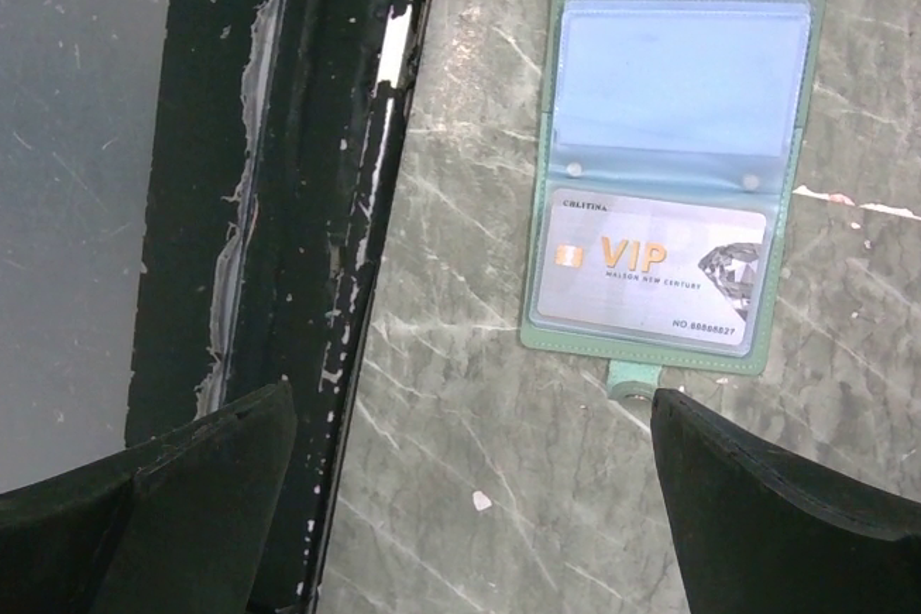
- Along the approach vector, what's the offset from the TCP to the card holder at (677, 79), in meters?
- 0.146 meters
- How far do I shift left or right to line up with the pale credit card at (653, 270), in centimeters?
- Right: 7.3 centimeters
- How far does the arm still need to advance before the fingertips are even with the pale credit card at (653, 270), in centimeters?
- 10.0 centimeters
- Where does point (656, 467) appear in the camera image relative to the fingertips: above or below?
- Below
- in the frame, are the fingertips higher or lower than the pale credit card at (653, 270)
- Lower
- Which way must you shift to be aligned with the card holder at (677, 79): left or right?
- Right
